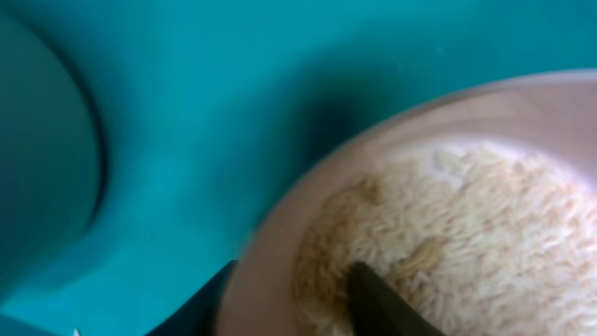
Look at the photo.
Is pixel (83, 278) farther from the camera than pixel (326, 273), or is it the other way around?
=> My answer is pixel (83, 278).
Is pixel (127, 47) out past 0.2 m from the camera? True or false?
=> False
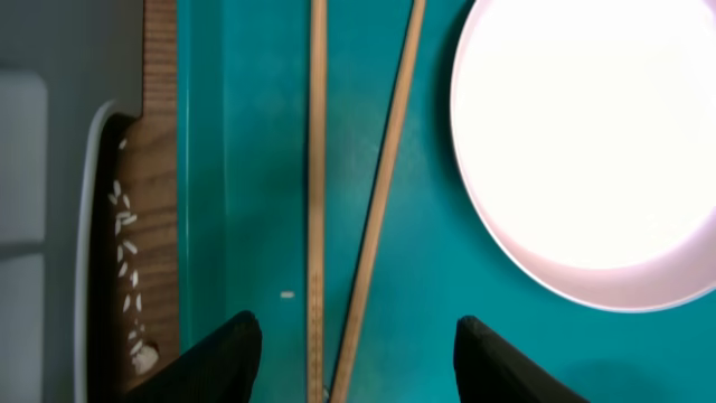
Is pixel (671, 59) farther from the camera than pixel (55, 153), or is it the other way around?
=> My answer is pixel (671, 59).
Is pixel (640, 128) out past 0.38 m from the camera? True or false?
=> False
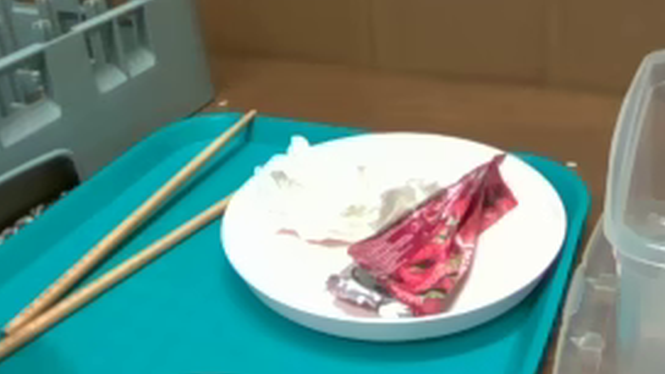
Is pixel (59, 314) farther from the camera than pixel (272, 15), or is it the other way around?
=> My answer is pixel (272, 15).
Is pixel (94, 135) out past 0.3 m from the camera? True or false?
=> True
